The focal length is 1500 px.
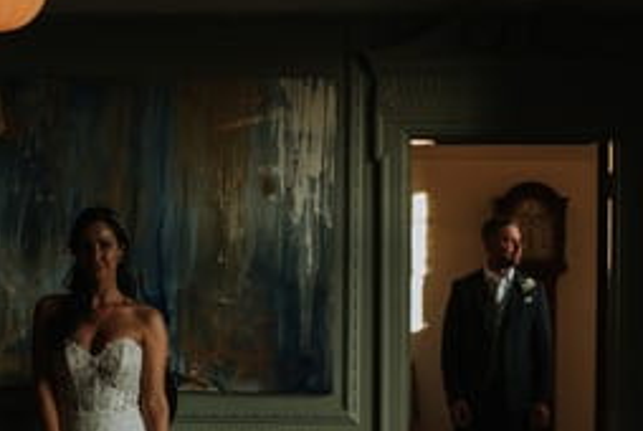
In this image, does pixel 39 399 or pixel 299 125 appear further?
pixel 299 125

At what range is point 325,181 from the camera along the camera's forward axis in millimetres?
6060

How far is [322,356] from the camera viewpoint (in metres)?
6.02

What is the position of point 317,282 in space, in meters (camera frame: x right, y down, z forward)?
(-0.02, 0.27, 6.04)

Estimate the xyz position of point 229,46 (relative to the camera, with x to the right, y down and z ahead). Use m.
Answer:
(-0.38, -0.68, 6.13)

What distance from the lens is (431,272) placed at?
10699 millimetres

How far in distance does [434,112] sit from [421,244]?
4.71 meters

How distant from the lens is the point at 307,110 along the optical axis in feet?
20.0

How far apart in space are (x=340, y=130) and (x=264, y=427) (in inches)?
48.6

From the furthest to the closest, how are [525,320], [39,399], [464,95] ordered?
[525,320], [464,95], [39,399]

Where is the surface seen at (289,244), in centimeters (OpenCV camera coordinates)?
(-13, 12, 604)

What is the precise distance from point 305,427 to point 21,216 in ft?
4.72

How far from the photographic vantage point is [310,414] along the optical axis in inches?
237

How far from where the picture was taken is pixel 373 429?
6.04 metres

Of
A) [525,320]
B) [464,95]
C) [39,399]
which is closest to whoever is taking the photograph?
[39,399]

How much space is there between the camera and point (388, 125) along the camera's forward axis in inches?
239

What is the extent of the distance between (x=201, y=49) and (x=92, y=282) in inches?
56.2

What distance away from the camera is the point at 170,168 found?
239 inches

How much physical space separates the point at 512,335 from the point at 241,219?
2043mm

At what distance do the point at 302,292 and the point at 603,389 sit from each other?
50.0 inches

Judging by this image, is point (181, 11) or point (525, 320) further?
point (525, 320)

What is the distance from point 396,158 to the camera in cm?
606

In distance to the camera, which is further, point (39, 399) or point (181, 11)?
point (181, 11)
